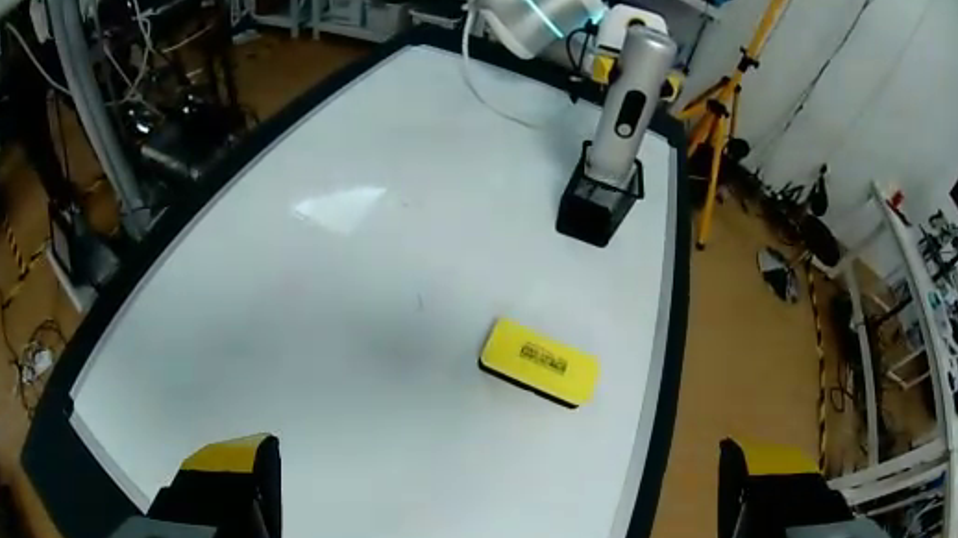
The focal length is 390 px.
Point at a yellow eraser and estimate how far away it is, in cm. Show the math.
Position in the image: (529, 359)
Edge pixels: (486, 341), (595, 387)
Size in pixels = sqrt((595 - 486)^2 + (387 - 341)^2) = 118 px
True size: about 11.1 cm
Depth = focal length * true size / size in pixels = 390 * 11.1 / 118 = 36.7 cm
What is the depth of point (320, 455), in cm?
28.4
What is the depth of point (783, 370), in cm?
143.8
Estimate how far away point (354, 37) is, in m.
2.267
